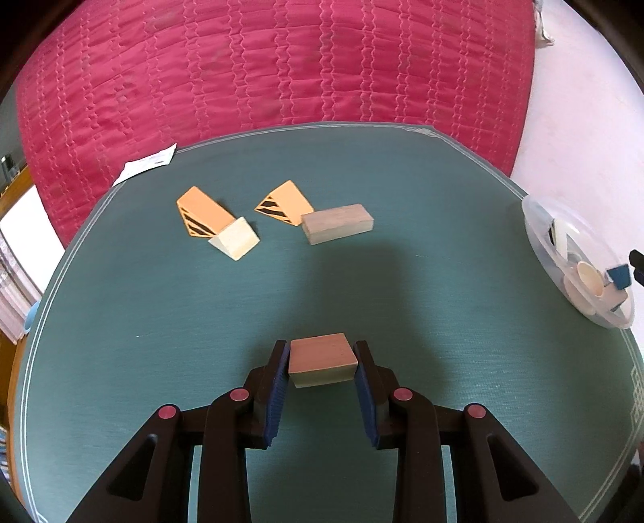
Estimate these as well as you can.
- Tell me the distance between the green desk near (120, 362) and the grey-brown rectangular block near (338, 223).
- Approx. 214 millimetres.
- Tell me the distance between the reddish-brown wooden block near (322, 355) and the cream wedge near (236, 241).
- Approx. 133 millimetres.
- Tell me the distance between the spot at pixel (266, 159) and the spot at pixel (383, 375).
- Approx. 357 millimetres.
